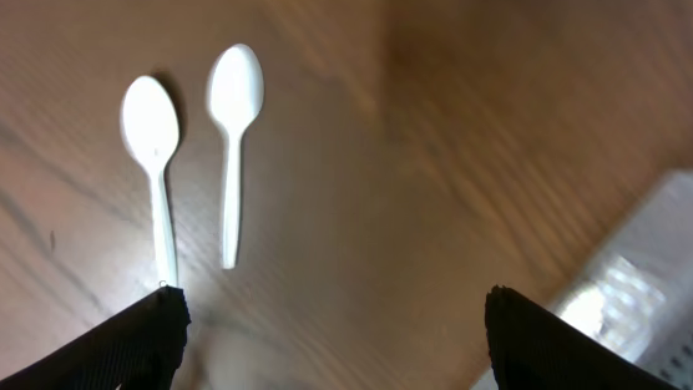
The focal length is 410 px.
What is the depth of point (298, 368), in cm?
32.8
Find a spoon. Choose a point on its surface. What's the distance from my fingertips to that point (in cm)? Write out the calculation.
Where the fingertips would meet: at (328, 309), depth ~ 9.5 cm
Spoon: at (236, 76), depth ~ 29.6 cm
Ahead = object depth - fingertip depth = 29.6 - 9.5 = 20.1 cm
Right of the fingertips ~ -6.9 cm
Down from the fingertips ~ -9.9 cm
Distance = sqrt(ahead**2 + right**2 + down**2) = sqrt(20.1**2 + (-6.9)**2 + (-9.9)**2) = 23.4 cm
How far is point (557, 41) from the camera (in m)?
0.318
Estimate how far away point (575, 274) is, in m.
0.338
